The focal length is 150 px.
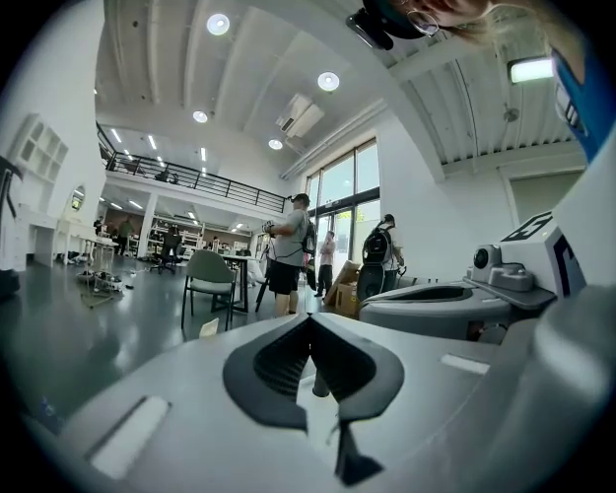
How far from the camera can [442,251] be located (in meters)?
1.895

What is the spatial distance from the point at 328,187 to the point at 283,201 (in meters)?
2.621

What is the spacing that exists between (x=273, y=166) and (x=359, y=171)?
424.9 cm

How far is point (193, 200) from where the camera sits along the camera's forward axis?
4.505 metres

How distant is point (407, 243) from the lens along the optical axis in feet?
7.860

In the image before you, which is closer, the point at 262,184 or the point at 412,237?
the point at 412,237

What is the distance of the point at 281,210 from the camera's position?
675.5 centimetres

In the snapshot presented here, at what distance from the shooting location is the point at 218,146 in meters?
4.937

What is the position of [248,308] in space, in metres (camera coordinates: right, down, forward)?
(-0.884, 0.931, 2.065)

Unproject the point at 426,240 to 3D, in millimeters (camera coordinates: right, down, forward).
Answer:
(2002, -92, 2125)

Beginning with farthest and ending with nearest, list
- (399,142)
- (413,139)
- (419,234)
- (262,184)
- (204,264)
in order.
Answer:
(262,184) → (399,142) → (419,234) → (413,139) → (204,264)

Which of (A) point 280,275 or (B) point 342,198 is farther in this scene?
(B) point 342,198

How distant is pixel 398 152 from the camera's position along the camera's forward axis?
2.615m

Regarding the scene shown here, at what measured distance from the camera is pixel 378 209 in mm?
3324

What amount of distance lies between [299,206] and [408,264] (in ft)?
6.999

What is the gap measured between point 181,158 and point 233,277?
872.7 centimetres

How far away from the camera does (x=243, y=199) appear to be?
580.8cm

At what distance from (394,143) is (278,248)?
3.481 meters

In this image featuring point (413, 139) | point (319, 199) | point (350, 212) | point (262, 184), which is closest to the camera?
point (413, 139)

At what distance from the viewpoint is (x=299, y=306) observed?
2532mm

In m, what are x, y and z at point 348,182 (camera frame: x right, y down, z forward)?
(1.237, -1.941, 4.222)

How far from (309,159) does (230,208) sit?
3658mm

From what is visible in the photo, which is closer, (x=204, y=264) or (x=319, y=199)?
(x=204, y=264)
